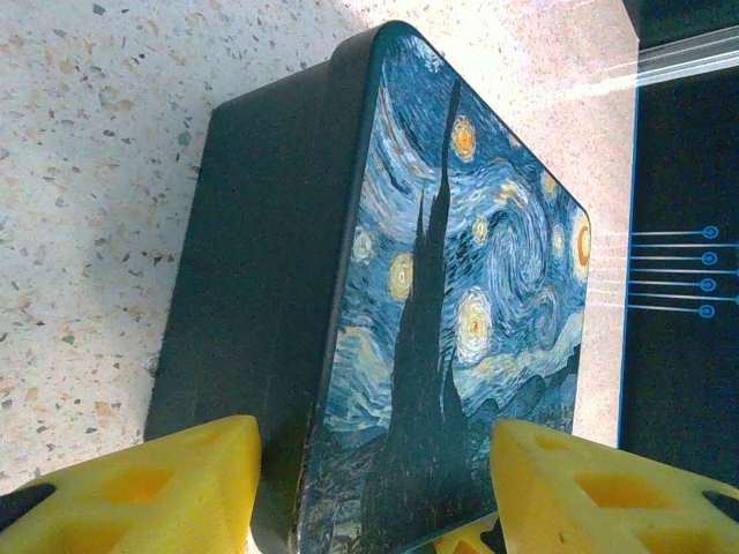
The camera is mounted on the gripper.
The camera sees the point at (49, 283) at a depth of 12 cm.
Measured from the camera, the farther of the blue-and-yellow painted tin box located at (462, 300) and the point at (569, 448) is the blue-and-yellow painted tin box located at (462, 300).
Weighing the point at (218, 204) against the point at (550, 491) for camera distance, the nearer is the point at (550, 491).
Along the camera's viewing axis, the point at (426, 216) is 11 cm out.
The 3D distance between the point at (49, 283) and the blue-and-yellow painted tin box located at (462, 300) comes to 11 cm.
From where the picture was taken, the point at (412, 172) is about 11 cm away.
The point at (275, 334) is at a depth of 10 cm.
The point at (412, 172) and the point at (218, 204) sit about 6 cm from each other.
